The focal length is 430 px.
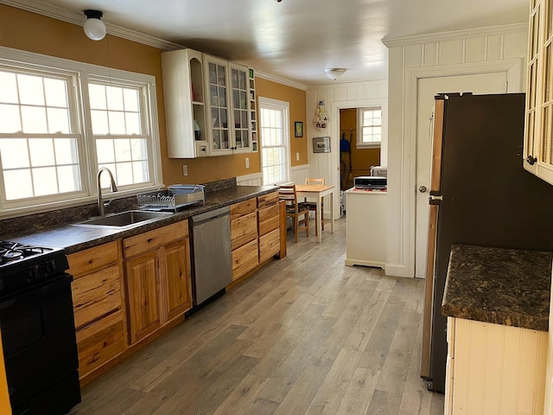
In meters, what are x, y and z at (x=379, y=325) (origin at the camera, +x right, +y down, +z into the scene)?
(0.78, 0.89, 3.26)

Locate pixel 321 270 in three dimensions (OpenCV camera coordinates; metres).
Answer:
(0.49, 0.68, 4.66)

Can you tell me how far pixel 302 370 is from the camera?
8.74ft

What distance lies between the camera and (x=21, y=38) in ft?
8.97

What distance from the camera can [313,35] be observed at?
390cm

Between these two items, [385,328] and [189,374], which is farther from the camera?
[385,328]

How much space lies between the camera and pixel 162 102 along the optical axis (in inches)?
156

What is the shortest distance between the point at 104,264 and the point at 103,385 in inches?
28.2

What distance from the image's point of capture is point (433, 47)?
396cm

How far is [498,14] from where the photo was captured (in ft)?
11.1

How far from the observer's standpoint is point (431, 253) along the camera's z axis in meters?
2.37

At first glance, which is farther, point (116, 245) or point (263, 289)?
point (263, 289)

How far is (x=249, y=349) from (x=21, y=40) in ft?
8.20

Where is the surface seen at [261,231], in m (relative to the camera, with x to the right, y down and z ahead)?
(-0.16, 0.25, 4.59)

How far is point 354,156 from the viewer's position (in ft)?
30.8

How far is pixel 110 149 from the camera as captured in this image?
3529mm

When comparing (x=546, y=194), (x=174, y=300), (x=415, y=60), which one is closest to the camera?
(x=546, y=194)

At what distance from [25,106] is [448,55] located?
3.49 meters

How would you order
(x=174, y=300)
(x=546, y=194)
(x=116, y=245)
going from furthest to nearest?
(x=174, y=300) > (x=116, y=245) > (x=546, y=194)

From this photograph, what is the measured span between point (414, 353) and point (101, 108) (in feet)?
9.69

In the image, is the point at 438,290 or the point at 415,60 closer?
the point at 438,290

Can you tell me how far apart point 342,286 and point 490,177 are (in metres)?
2.22

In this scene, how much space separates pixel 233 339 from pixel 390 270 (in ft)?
6.62
